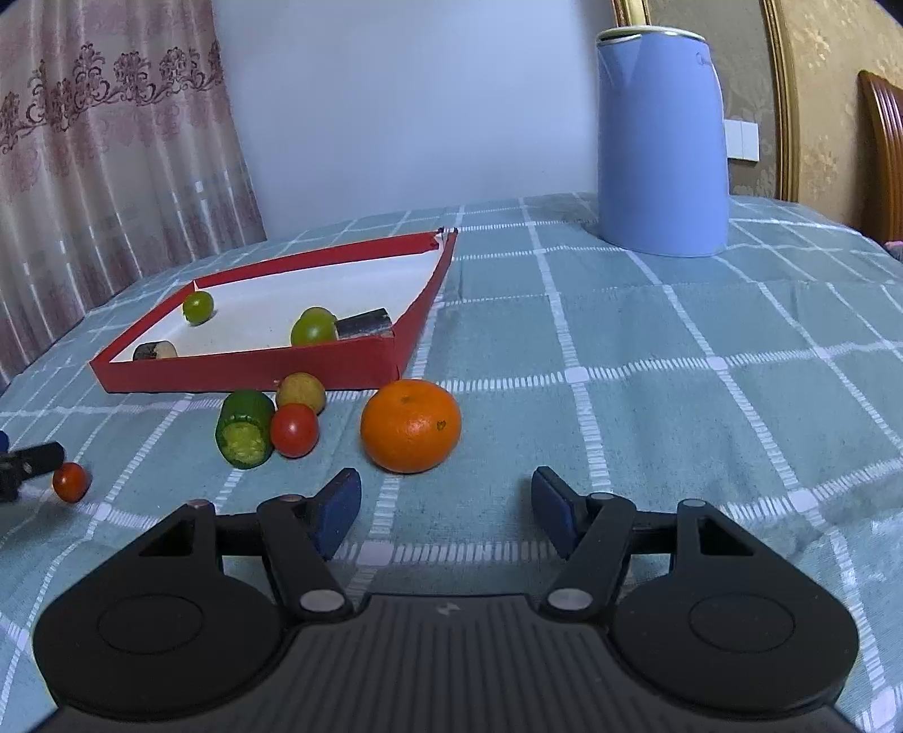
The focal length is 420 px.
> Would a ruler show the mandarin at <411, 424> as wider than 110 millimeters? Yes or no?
No
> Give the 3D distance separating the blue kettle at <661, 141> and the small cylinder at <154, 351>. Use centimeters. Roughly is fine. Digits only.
46
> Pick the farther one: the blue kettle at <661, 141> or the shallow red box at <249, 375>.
blue kettle
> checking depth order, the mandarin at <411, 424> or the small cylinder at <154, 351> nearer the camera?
mandarin
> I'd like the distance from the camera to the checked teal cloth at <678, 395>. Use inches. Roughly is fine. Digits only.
8
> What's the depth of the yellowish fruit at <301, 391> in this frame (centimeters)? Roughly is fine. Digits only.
21
